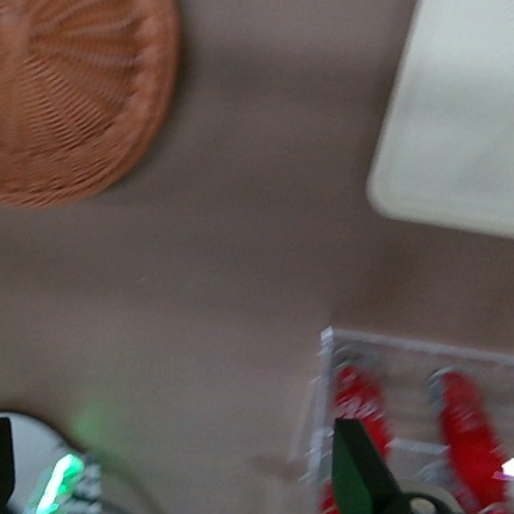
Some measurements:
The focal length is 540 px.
1. To center the gripper's aim on the basket at <7, 38>, which vertical direction in the camera picture? Format: JSON
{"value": "up"}
2. Is the basket at <7, 38> rightward of where the gripper currently is? Format: JSON
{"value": false}
3. In the approach direction, what's the distance between the fingertips and the basket at <7, 38> in mm? Roughly is fine. Format: JSON
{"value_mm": 344}
